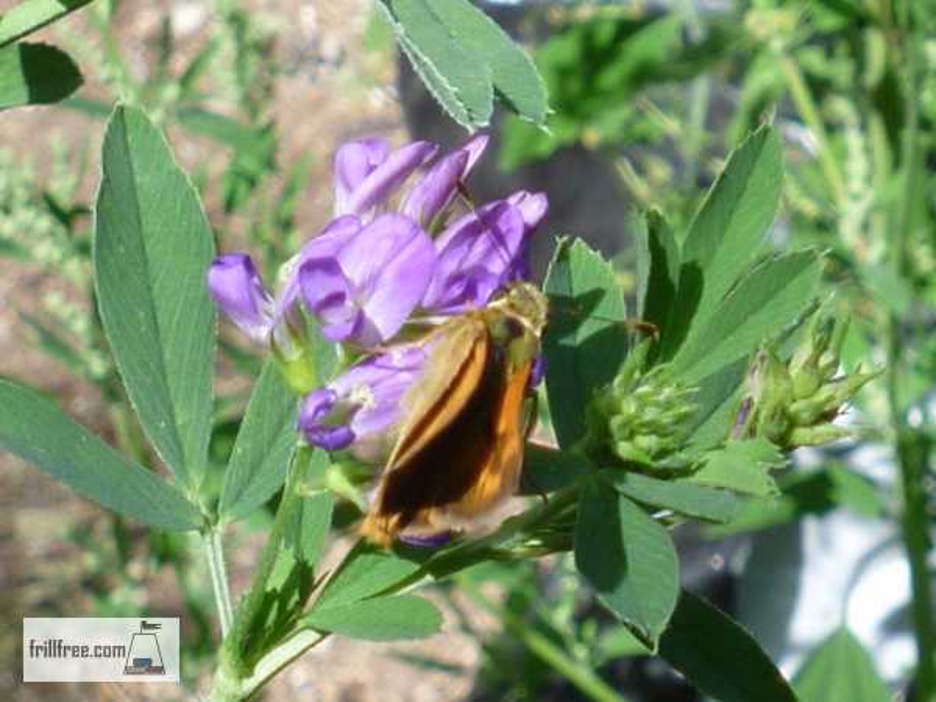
How far into the scene is the butterfly body at (462, 423), counting from the camera? Give it in cm.

17.3 cm

Based on this photo, what's the distance between the sunlit leaf at (156, 290) and the green stem at (262, 574)? Give it in cm.

2.7 cm

Find the distance between the green stem at (262, 574) and the camera. Give it in cm.

17.6 cm

Let me know the depth of point (283, 320). Give it in cm.

18.3 cm

At what distance from the camera does the purple flower at (386, 250) appear? Give it in cm.

17.8 cm

Depth reading at the sunlit leaf at (156, 290)? Give it in cm.

19.3 cm

